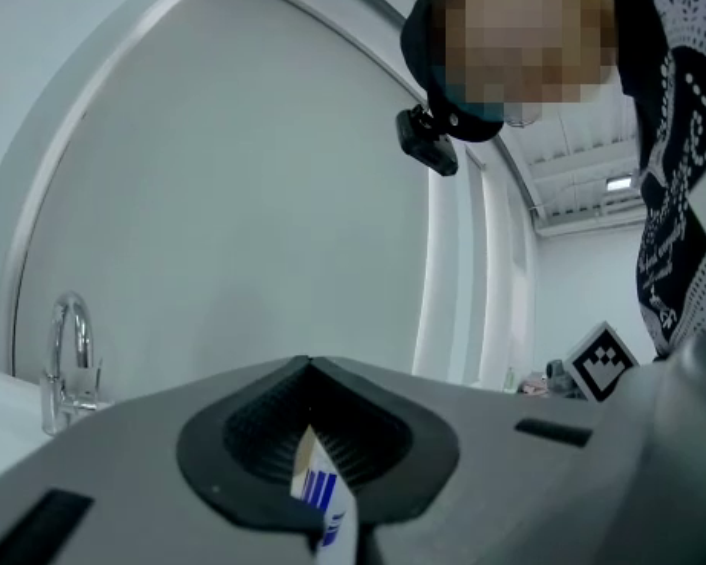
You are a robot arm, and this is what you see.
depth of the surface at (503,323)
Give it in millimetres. 1871 millimetres
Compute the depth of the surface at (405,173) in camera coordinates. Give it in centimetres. 116.4 centimetres
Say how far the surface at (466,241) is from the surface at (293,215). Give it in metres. 1.007 metres
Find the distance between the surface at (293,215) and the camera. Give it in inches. 28.8 inches
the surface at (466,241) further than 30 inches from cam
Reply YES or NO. YES
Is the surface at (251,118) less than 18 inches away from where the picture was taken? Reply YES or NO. NO
